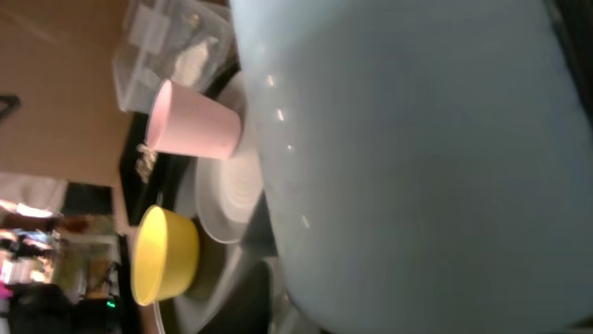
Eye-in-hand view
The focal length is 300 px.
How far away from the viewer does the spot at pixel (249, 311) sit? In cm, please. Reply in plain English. The camera is separated from the spot at pixel (249, 311) by 6.4 cm.
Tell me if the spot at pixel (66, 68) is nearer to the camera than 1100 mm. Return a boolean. True
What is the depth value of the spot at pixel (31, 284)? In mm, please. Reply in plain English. The camera is separated from the spot at pixel (31, 284) by 489 mm.
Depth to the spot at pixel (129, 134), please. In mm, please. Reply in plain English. In this image, the depth of the spot at pixel (129, 134) is roughly 672 mm.
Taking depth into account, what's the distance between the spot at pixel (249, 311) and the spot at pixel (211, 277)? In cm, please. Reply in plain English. The actual distance between the spot at pixel (249, 311) and the spot at pixel (211, 277) is close to 30.7 cm.
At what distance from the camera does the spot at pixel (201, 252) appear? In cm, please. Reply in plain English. The camera is separated from the spot at pixel (201, 252) by 37.4 cm.
